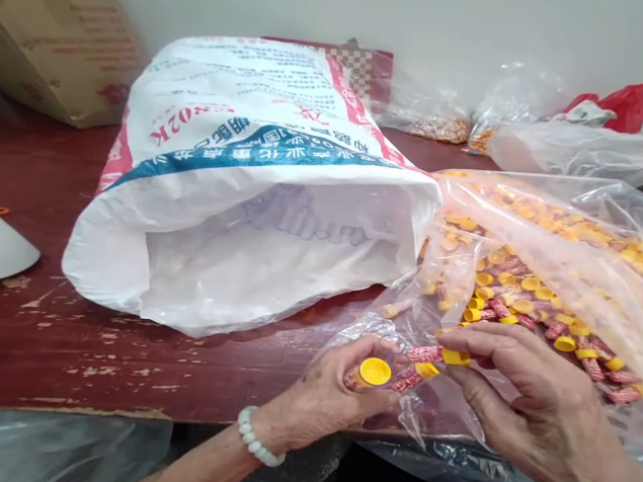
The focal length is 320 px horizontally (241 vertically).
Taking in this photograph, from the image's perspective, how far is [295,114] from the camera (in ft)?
1.73

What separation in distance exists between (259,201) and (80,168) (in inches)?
15.63

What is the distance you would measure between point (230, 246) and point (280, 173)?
0.23 metres

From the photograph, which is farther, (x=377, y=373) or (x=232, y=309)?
(x=232, y=309)

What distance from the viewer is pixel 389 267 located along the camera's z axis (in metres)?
0.49

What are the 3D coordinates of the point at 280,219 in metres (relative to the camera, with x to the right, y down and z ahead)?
(-0.066, -0.048, 0.582)

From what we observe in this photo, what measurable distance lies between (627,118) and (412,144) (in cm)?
59.6

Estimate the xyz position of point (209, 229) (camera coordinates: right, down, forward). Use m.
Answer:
(-0.165, -0.021, 0.533)

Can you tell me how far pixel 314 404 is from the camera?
0.704ft

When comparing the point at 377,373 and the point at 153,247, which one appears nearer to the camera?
the point at 377,373

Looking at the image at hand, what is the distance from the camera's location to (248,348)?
37.7cm

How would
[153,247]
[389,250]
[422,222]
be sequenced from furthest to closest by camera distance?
[389,250], [153,247], [422,222]

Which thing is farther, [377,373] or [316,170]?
[316,170]

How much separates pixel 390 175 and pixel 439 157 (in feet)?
2.50

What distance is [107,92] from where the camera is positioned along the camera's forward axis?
93.7 centimetres

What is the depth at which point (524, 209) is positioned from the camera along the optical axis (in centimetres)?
48.3

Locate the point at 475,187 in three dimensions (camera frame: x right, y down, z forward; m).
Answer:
(0.248, -0.116, 0.489)

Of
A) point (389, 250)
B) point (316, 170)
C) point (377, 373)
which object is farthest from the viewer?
point (389, 250)

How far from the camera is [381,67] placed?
3.247 ft

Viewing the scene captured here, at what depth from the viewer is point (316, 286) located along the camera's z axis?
402mm

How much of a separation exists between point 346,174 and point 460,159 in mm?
779

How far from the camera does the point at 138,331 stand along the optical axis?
408mm

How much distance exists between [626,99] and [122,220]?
3.777 feet
